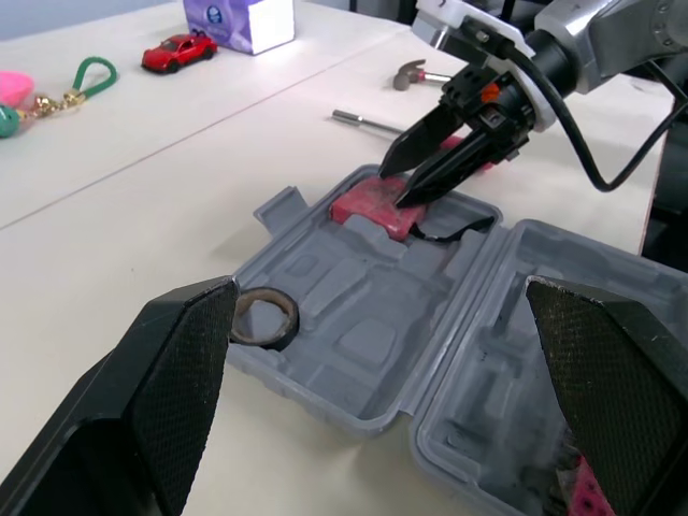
**What depth would a depth sensor at the camera report for the point at x=326, y=453?**
About 19.5 centimeters from the camera.

**Determine whether the point at x=235, y=110 is positioned at a distance of less than 100 centimeters from the camera.**
Yes

**Need depth of the point at x=28, y=80 from the camera.**
The camera is 42.9 centimeters from the point at x=28, y=80.

**Along the viewing direction, how far away is the point at x=641, y=299?**
26.8 centimeters, roughly.

